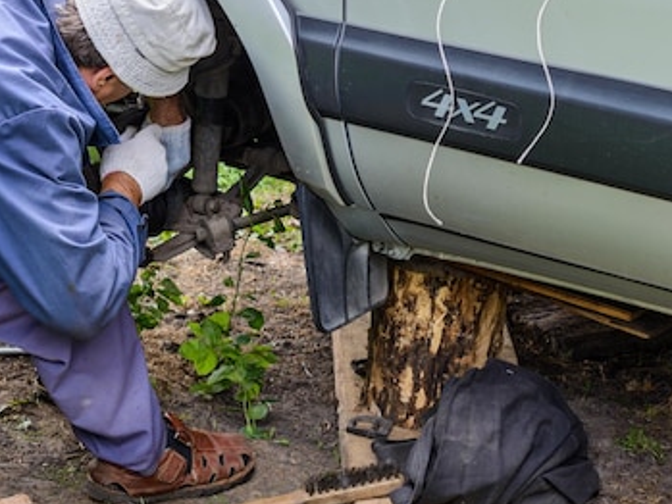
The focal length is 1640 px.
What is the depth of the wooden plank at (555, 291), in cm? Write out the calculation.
Opposite edges: (468, 270), (639, 316)
Actual span ≈ 38.5 cm
Span in the image = √((639 − 468)² + (316 − 270)²) = 177 px
Distance from the camera = focal length × actual span / span in the image = 1640 × 38.5 / 177 = 356.7 cm
